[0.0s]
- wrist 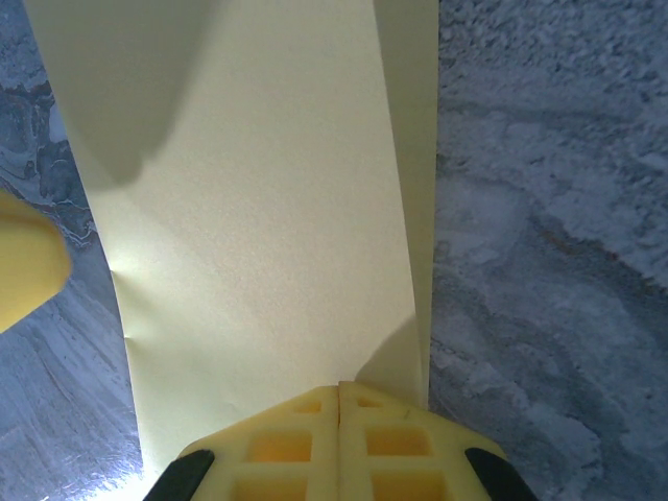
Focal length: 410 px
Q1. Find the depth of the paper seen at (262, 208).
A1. 9.4 cm

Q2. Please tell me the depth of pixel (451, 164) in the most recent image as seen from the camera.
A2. 7.3 cm

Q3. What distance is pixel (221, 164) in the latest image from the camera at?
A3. 9.8 cm

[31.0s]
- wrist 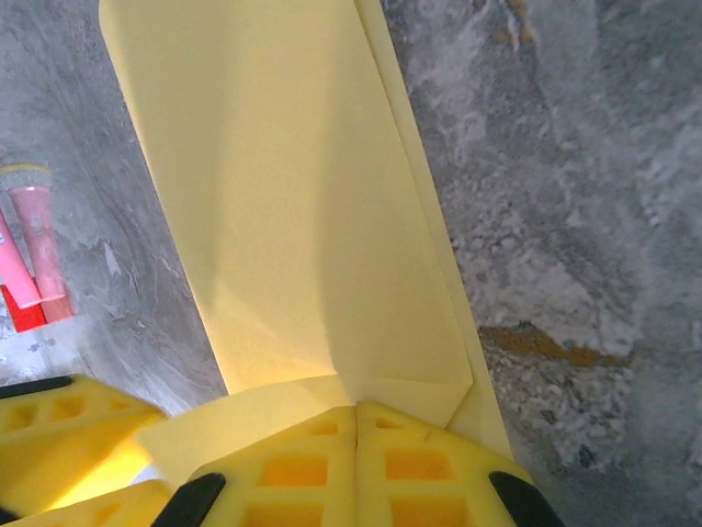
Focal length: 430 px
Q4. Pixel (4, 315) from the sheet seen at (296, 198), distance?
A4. 71.7 cm

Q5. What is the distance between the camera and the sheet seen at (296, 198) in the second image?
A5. 9.0 cm

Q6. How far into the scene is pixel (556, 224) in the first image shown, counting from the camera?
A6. 6.6 cm

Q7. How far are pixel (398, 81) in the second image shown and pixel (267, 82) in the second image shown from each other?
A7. 3.4 cm

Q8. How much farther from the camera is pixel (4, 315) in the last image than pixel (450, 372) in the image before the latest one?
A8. 52.8 cm

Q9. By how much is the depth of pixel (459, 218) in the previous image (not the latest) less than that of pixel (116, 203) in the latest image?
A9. 10.9 cm

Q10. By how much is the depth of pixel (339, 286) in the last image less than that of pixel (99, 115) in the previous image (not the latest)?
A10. 3.4 cm

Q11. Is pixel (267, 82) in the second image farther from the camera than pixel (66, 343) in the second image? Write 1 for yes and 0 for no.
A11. 0

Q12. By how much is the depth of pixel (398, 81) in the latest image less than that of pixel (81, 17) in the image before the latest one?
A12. 5.2 cm

